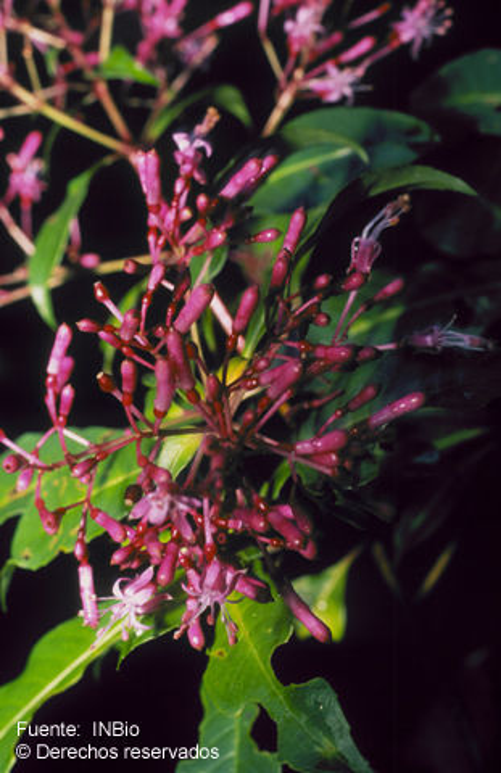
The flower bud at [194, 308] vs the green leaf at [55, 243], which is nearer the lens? the flower bud
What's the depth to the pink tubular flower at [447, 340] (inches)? 5.6 inches
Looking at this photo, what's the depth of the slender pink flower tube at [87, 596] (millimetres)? 130 millimetres
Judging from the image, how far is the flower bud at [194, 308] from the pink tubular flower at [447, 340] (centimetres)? 4.1 centimetres
